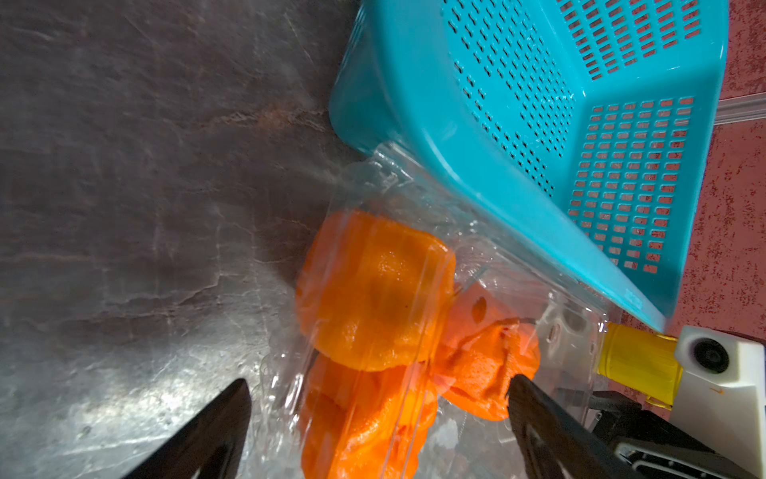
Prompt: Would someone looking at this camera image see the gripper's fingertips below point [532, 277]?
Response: Yes.

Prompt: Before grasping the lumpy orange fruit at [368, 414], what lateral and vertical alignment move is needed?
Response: Left 0.005 m / down 0.018 m.

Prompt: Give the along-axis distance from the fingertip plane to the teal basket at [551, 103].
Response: Approx. 0.241 m.

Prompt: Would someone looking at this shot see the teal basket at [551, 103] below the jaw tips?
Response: No.

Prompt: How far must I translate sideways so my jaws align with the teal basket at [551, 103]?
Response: Right 0.177 m.

